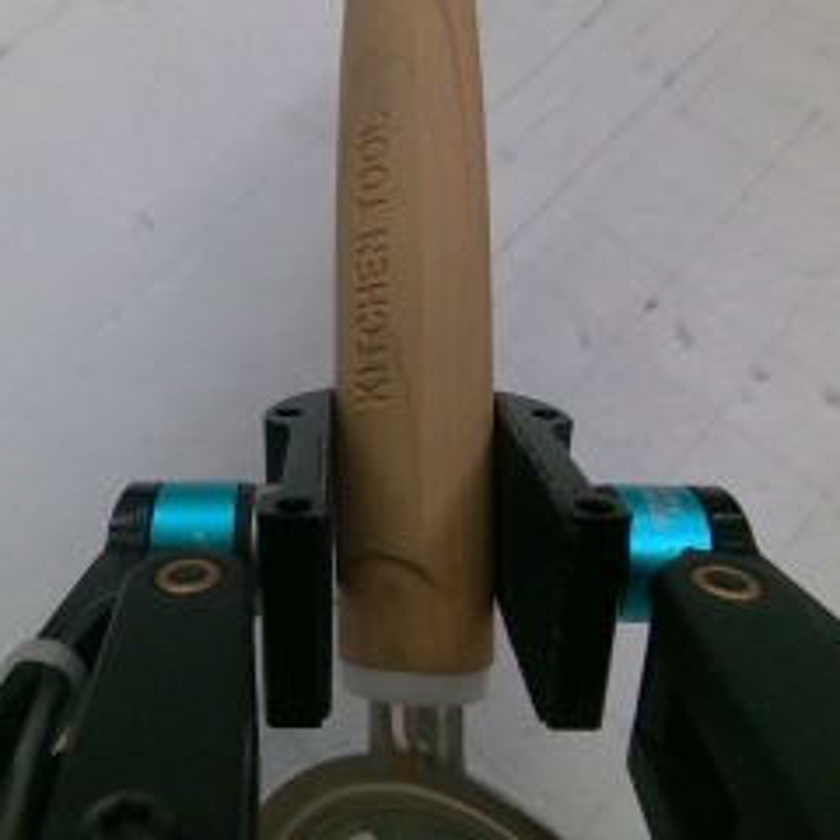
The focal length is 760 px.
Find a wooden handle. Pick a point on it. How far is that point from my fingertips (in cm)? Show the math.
Where the fingertips would meet: pixel (401, 470), depth ≈ 11.4 cm
Wooden handle: pixel (414, 393), depth ≈ 9.6 cm
Ahead = object depth - fingertip depth = 9.6 - 11.4 = -1.8 cm
Right of the fingertips ≈ 0.0 cm
Down from the fingertips ≈ -1.1 cm
Total distance = √(ahead² + right² + down²) = √((-1.8)² + 0.0² + (-1.1)²) = 2.1 cm
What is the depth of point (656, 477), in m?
0.14
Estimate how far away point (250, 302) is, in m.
0.16
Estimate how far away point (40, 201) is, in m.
0.17
